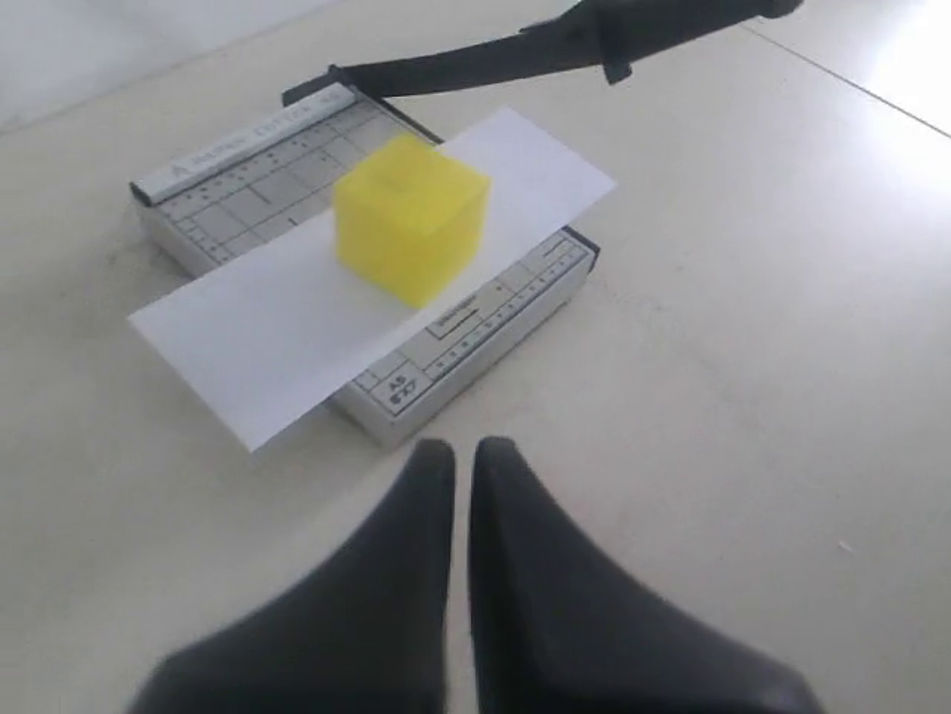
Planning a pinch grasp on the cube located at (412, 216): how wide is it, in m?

Roughly 0.090 meters.

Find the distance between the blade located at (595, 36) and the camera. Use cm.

Roughly 38.7 centimeters.

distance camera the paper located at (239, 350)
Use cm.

Roughly 38.6 centimeters.

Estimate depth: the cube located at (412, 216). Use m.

Roughly 0.376 meters.

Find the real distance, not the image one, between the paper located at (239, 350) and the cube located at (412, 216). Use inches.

Roughly 4.5 inches.

